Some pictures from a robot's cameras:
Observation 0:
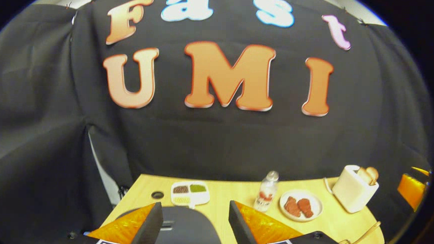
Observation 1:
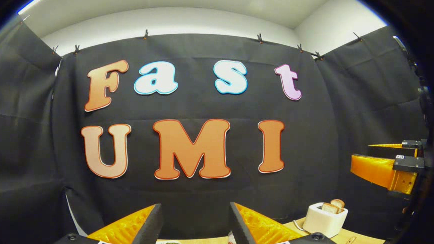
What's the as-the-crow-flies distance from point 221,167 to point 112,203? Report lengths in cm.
62.5 centimeters.
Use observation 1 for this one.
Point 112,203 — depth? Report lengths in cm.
60.0 centimeters.
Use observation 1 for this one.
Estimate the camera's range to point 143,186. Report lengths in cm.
64.5 centimeters.
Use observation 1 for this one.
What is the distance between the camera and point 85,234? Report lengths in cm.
49.4 centimeters.
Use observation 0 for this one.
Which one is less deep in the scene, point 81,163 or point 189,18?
Point 189,18.
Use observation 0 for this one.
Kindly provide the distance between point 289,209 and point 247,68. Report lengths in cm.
62.9 centimeters.
